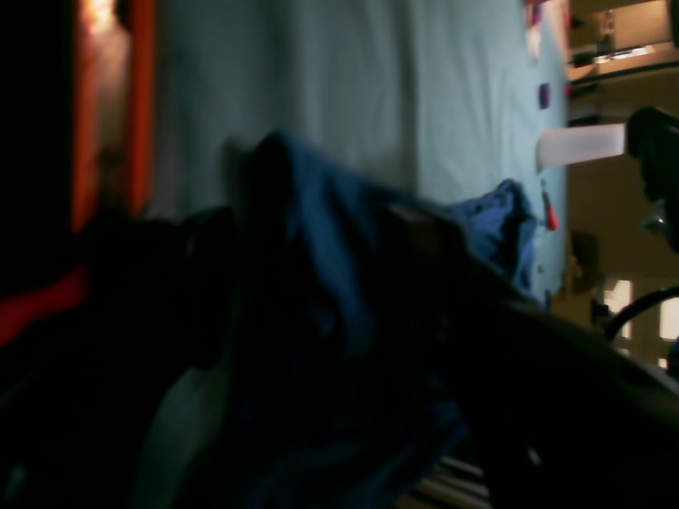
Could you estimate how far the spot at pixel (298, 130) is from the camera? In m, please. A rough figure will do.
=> 0.18m
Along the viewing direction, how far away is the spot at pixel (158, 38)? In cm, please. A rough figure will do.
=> 12cm
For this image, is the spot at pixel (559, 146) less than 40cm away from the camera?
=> nope
